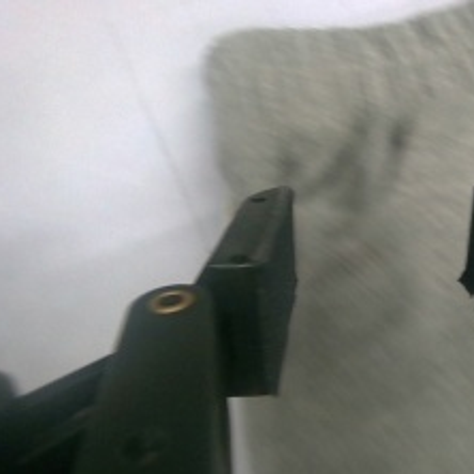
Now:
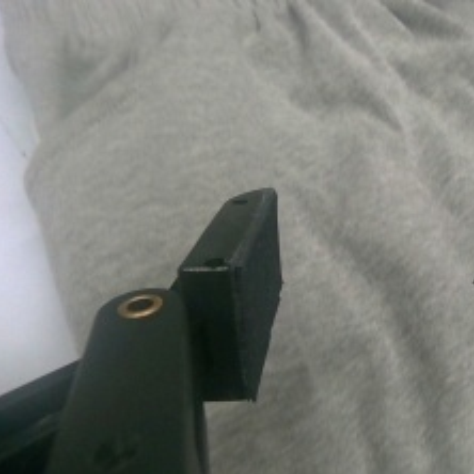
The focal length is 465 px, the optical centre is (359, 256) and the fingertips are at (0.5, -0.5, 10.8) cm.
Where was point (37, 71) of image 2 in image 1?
[246, 165]
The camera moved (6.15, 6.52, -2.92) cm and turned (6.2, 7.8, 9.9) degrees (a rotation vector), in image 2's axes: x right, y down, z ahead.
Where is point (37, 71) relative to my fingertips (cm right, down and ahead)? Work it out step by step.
In image 1: (246, 165)
Lens distortion: small
Without the rotation = (246, 165) rotated by (-6.2, -7.8, -9.9) degrees = (168, 240)
Disparity in y = 240 - 71 = 169 px
Pixels from centre = 240 - 256 = -16 px
Depth = (focal length * move down - pixels from centre * move ahead) / disparity = (465 * 6.52 - (-16) * (-2.92)) / 169 = (3031.8 - 46.72) / 169 = 2985.08 / 169 = 17.7 cm
Right of the camera = (x - centre x) * depth / focal length = (37 - 359) * 17.7 / 465 = -12.3 cm
Down from the camera = (y - centre y) * depth / focal length = (71 - 256) * 17.7 / 465 = -7.0 cm
Offset = (right, down, depth) - fingertips = (-12.3, -7.0, 17.7) - (0.5, -0.5, 10.8) = (-12.8, -6.5, 6.9) cm
Would closing now pinch that exact spot? no
